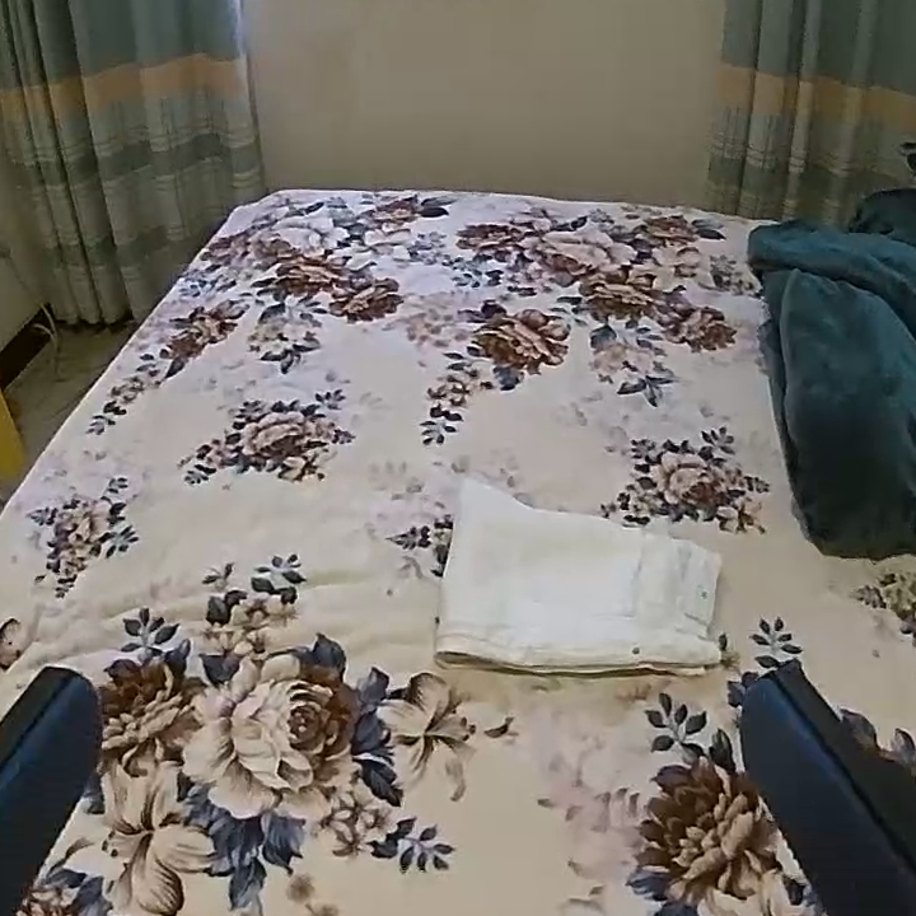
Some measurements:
approx. length of the folded white pants at x=578, y=601: 29.9 centimetres
farther of the bed at x=361, y=868 and the folded white pants at x=578, y=601: the folded white pants
